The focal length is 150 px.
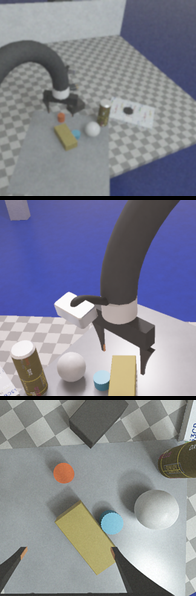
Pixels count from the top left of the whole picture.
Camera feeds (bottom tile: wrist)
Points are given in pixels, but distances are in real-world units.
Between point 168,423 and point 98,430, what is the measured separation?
0.141 meters

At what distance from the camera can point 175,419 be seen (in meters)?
0.288

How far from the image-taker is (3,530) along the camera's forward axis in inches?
10.54

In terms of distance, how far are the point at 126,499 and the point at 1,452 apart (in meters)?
0.242

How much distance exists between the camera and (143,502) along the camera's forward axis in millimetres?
246

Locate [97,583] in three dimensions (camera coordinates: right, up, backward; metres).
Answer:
(-0.002, -0.169, -0.304)

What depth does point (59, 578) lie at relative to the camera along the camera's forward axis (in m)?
0.292

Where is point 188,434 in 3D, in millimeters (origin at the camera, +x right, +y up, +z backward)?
(151, 107, -276)

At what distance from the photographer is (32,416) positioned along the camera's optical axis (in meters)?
0.254

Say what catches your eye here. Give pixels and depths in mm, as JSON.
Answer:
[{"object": "ball", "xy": [156, 509], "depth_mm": 234}, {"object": "cylinder", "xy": [63, 473], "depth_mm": 238}, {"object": "cap", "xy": [111, 522], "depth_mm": 268}, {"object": "block", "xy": [86, 536], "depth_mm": 252}]

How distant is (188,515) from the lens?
313 mm

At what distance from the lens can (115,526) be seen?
10.62 inches

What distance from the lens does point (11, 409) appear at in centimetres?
24.8
